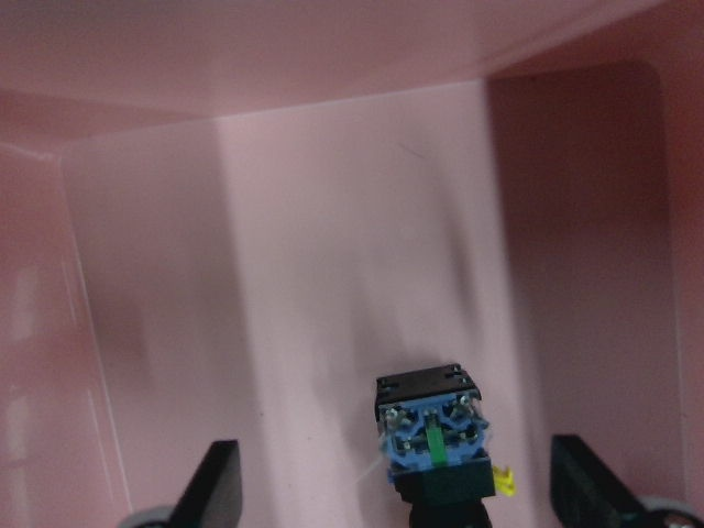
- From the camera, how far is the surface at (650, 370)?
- about 18.9cm
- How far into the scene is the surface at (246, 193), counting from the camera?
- about 18.3cm
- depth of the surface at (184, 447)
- about 19.4cm
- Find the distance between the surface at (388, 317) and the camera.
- about 18.8cm
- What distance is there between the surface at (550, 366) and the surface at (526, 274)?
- about 3.6cm
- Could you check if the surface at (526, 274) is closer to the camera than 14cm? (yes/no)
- no
